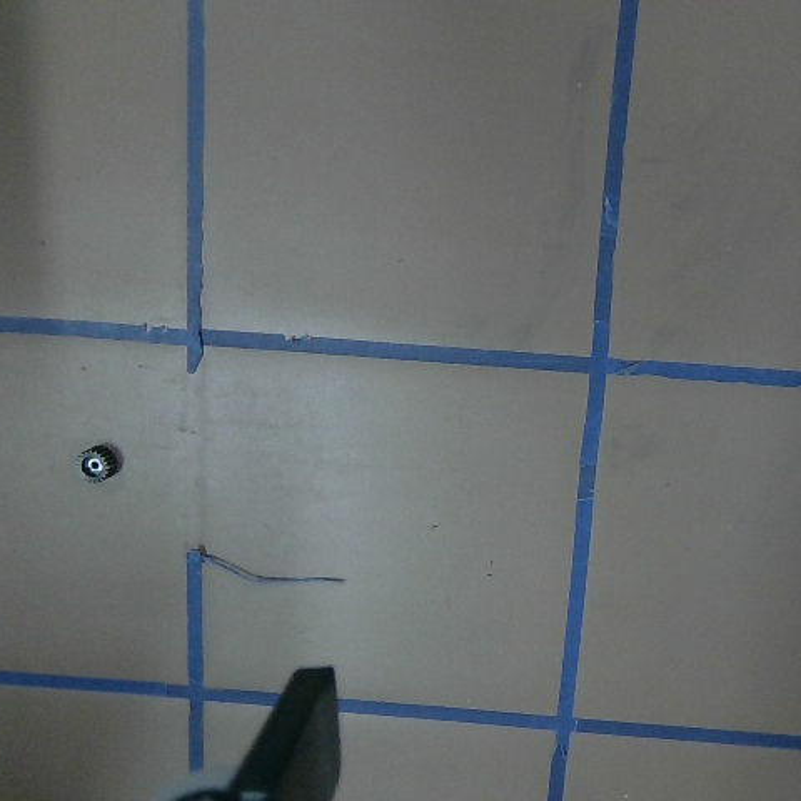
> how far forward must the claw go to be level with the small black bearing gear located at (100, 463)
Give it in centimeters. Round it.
32 centimetres
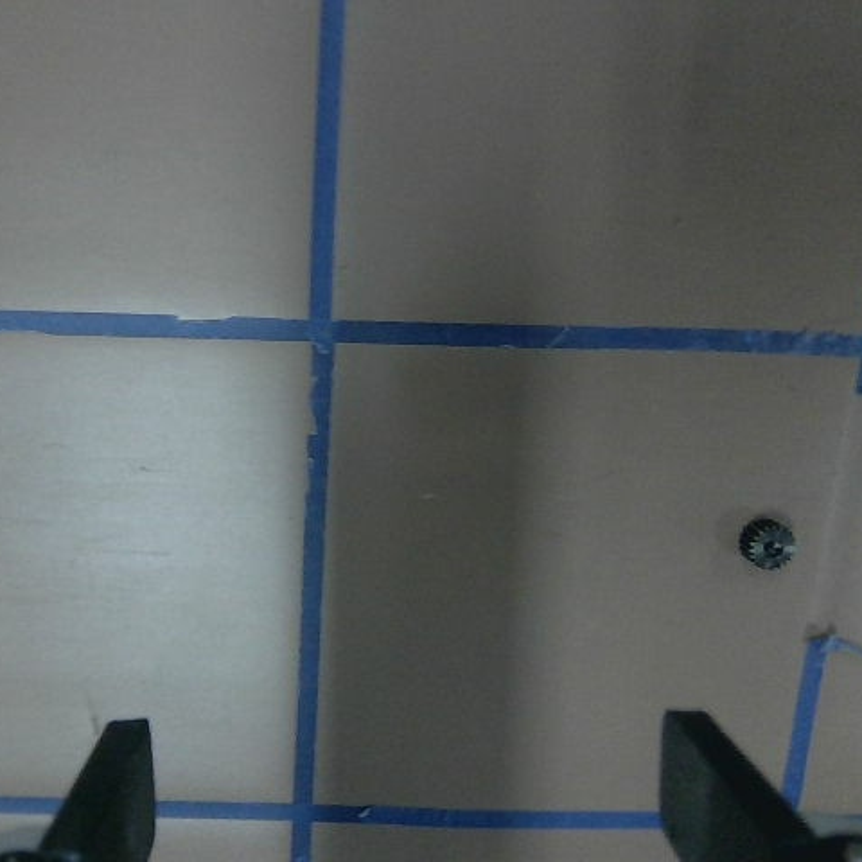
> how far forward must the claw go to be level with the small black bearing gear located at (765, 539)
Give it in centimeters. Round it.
22 centimetres
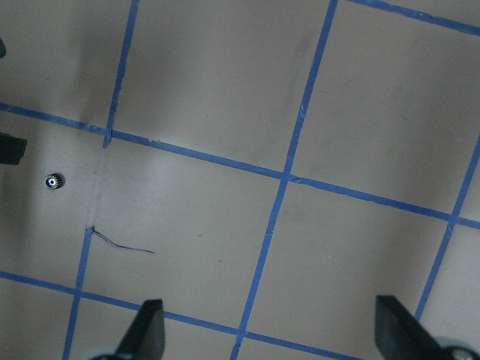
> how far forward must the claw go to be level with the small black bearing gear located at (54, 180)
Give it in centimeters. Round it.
32 centimetres
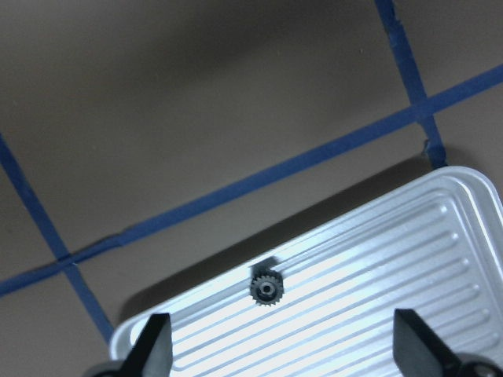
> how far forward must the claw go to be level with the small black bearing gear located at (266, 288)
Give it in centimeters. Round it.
6 centimetres
